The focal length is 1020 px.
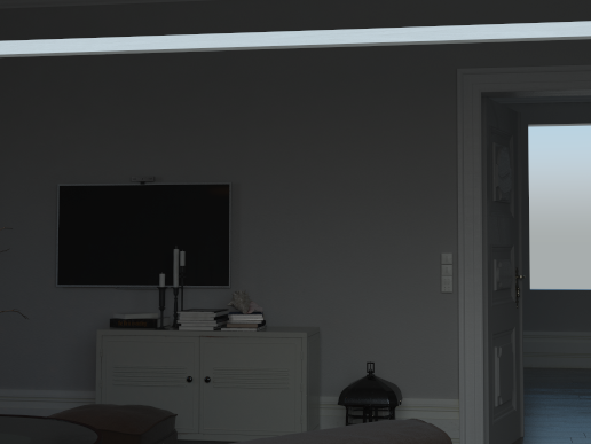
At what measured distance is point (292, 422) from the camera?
5.31 meters

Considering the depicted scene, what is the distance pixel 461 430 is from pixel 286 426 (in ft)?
3.29

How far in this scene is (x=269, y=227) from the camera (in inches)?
232

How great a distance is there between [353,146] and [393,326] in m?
1.05

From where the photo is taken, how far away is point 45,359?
20.2ft

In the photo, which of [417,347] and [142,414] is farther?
[417,347]

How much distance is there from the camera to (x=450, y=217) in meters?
5.68

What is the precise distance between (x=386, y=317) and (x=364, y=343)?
7.7 inches

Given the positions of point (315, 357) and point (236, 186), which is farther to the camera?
point (236, 186)

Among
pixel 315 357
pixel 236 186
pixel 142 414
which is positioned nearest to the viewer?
pixel 142 414

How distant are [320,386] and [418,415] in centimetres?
58

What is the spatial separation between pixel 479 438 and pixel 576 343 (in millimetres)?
4722

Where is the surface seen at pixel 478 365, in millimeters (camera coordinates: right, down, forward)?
(1013, 793, 5617)

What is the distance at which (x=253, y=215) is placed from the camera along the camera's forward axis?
5.91 meters

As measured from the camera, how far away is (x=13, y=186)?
6209 mm

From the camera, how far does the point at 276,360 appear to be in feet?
17.5

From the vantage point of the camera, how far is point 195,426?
5.41 meters

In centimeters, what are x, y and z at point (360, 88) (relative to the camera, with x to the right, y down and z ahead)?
(37, -76, 580)

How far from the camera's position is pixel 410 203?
18.8 feet

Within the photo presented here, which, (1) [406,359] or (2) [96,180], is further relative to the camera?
(2) [96,180]

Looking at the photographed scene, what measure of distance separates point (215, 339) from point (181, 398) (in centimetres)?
36

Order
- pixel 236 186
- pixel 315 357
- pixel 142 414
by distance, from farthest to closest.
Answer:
pixel 236 186
pixel 315 357
pixel 142 414

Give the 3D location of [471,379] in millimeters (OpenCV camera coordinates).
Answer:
(975, 869, 5620)
